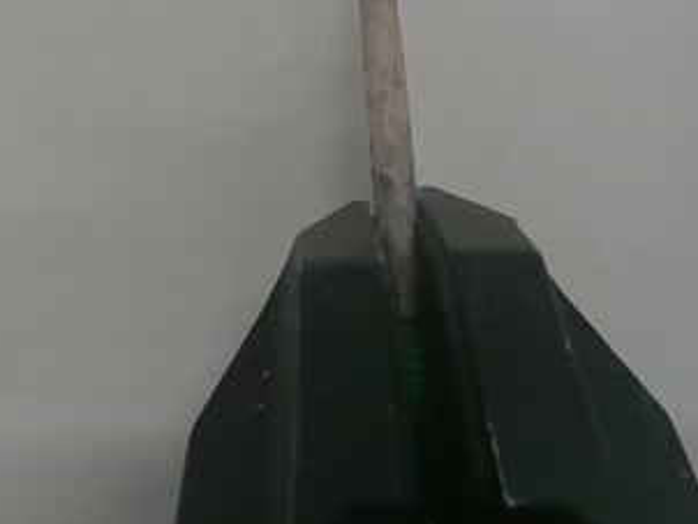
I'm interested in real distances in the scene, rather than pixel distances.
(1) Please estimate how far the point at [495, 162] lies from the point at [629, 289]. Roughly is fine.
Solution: roughly 0.02 m
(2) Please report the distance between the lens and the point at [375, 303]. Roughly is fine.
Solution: roughly 0.07 m
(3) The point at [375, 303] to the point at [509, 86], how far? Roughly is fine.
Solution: roughly 0.05 m
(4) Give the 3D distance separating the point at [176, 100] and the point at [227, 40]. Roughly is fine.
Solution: roughly 0.01 m
